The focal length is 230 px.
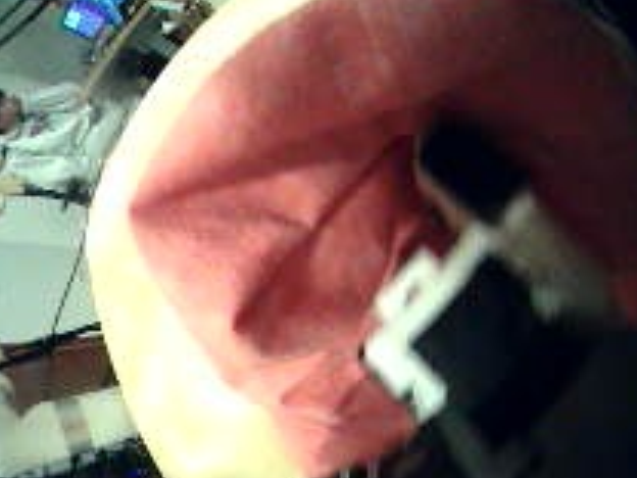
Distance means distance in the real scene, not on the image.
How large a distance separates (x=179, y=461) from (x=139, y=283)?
0.23 m

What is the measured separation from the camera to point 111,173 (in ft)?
1.07

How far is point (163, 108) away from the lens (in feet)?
0.88

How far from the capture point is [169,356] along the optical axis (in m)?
0.19

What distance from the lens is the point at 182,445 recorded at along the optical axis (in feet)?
0.54

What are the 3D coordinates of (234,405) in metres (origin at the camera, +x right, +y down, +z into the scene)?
(-0.065, 0.136, 0.149)

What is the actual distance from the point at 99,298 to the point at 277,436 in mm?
390

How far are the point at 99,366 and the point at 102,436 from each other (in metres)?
1.42

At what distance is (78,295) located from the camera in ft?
3.47

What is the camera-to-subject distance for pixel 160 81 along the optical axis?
30.2 cm

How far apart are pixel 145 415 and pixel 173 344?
15.4 centimetres

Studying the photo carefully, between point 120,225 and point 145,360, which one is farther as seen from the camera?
point 120,225

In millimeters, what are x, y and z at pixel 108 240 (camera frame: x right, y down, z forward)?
(-341, -11, 287)

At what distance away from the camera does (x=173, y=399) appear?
0.18 m

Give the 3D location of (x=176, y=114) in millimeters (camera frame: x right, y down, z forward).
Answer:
(-174, -169, 249)

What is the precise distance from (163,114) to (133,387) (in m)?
0.40

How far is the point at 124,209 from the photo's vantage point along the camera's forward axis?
0.892 ft

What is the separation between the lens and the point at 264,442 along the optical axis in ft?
0.44

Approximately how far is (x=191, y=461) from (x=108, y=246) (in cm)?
34.6
